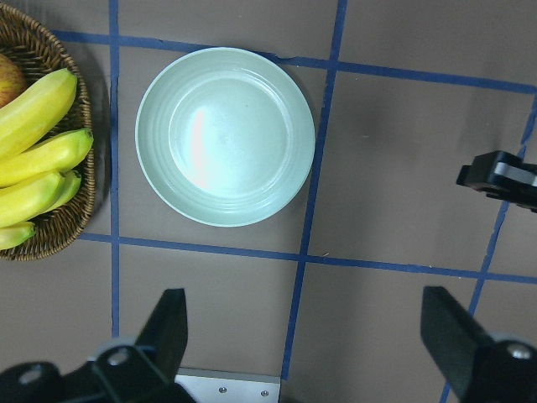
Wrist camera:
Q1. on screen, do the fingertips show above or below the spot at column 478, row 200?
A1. In the shot, the fingertips are below the spot at column 478, row 200.

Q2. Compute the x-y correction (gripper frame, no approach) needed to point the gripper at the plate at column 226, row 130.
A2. It's 7.3 cm to the left and 5.7 cm up in the gripper's frame.

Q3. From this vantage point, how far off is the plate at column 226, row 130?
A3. 44.6 cm.

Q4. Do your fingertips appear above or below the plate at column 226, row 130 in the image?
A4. The fingertips appear below the plate at column 226, row 130 in the image.

